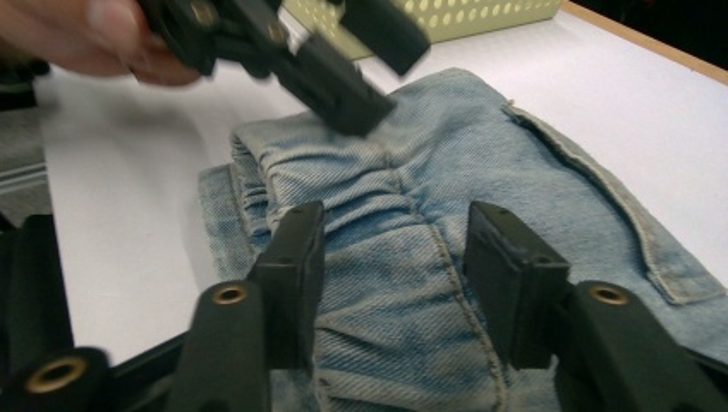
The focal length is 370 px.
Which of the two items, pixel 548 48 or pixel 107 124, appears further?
pixel 548 48

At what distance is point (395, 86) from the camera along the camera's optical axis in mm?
285

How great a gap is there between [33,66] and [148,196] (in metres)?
0.134

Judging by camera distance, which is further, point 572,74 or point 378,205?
point 572,74

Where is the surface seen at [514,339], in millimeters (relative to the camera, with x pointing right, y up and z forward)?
(31, -27, 76)

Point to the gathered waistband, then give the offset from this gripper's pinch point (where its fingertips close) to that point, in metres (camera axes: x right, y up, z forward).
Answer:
(387, 258), offset (-0.002, -0.009, -0.003)

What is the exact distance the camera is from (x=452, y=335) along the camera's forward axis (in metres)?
0.096

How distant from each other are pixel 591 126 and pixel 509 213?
0.765ft

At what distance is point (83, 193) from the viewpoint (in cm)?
19.3

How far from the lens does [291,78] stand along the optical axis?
134 millimetres

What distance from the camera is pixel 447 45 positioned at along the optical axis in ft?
1.118

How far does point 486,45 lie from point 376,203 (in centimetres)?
28.9

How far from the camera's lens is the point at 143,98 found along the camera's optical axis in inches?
9.82

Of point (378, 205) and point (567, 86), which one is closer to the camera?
point (378, 205)

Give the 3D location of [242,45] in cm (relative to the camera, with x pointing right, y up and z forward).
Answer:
(-4.0, 5.4, 12.5)

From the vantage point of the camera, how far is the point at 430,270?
0.347 feet

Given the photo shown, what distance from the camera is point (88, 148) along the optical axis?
8.45 inches

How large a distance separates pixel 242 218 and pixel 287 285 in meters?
0.100
